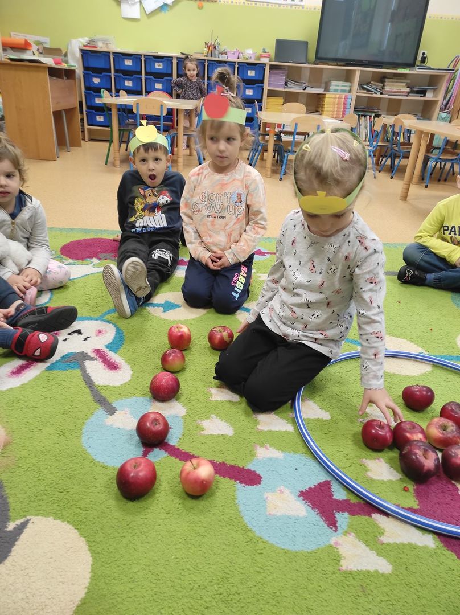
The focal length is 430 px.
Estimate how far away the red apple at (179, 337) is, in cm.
168.9
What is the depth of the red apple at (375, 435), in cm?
128.0
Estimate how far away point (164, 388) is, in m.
1.412
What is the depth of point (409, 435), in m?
1.275
